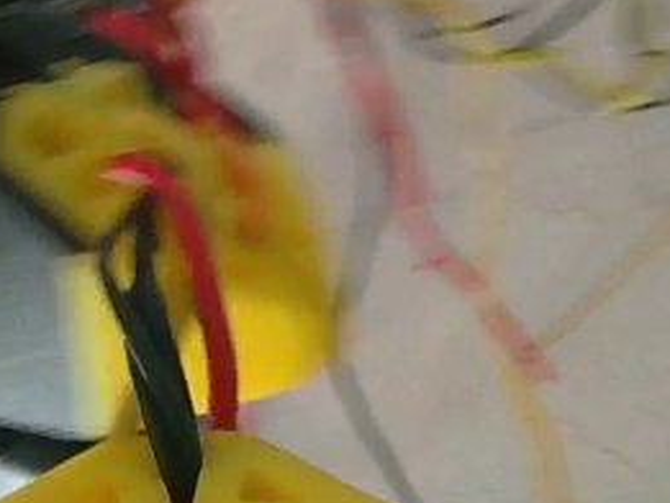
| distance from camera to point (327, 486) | 0.084 m. |
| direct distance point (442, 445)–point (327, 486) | 0.297 m. |
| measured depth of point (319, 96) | 0.503 m. |
